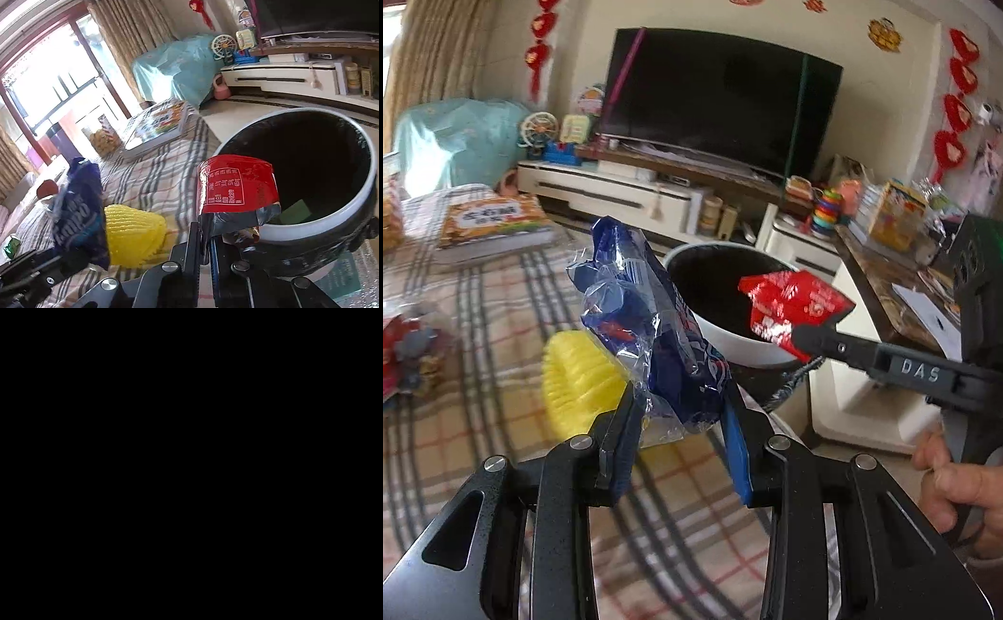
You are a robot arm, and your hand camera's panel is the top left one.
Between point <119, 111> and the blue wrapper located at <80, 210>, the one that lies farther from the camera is point <119, 111>.
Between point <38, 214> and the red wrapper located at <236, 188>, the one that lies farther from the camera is point <38, 214>.
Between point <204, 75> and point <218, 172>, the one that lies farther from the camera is point <204, 75>.
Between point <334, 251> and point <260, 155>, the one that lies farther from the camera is point <260, 155>.
